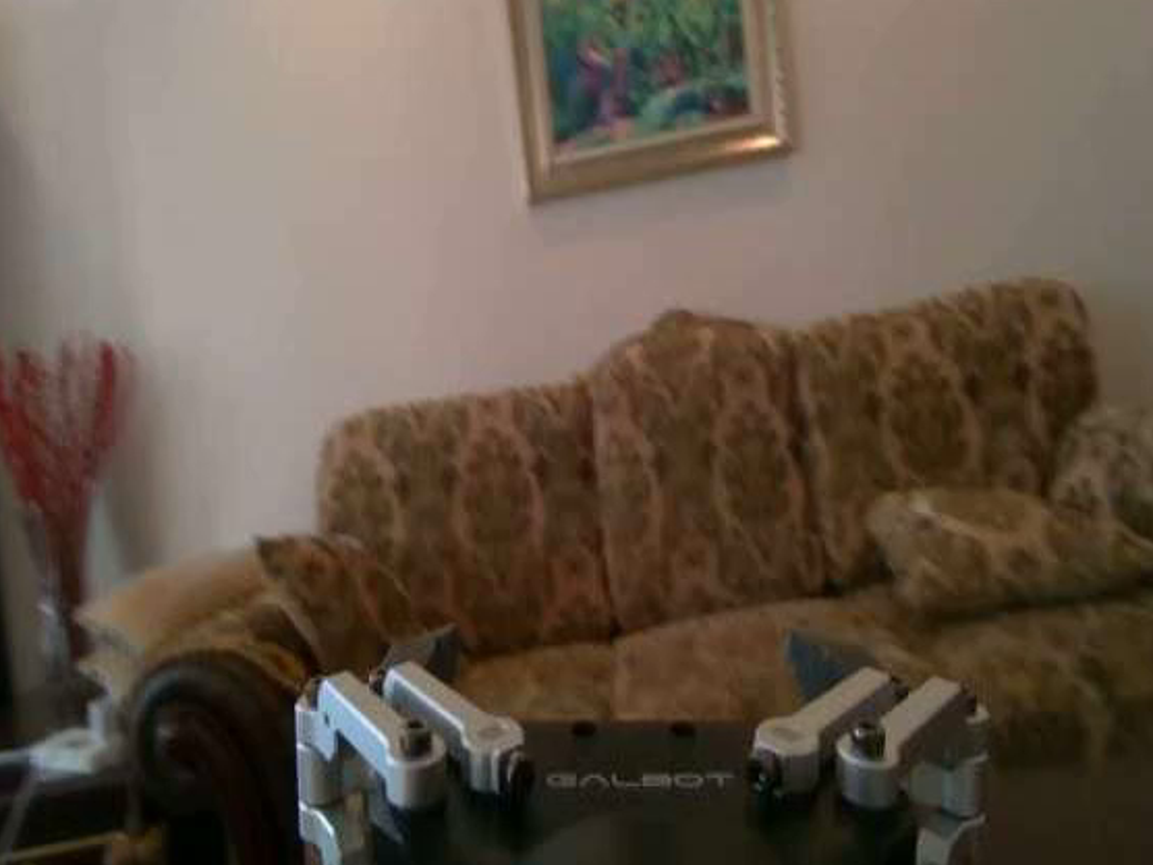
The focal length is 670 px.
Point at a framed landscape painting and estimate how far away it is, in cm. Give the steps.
Pixel: (648, 17)
Opposite edges: (516, 57), (783, 35)
Size in pixels = sqrt((783 - 516)^2 + (57 - 35)^2) = 268 px
Physical size: about 78.8 cm
Depth = focal length * physical size / size in pixels = 670 * 78.8 / 268 = 197.0 cm
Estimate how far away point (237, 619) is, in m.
1.277
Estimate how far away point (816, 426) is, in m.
1.693
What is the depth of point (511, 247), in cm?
201.7
